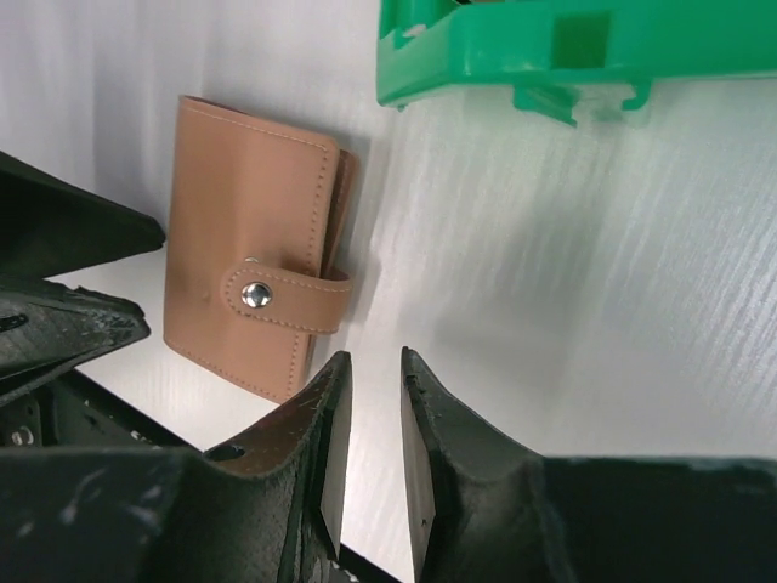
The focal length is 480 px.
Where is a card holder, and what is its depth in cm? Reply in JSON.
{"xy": [255, 288], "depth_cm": 16.3}
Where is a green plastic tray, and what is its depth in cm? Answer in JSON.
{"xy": [546, 49], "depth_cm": 6.2}
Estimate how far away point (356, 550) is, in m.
0.210
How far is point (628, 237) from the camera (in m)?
0.132
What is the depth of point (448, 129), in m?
0.150
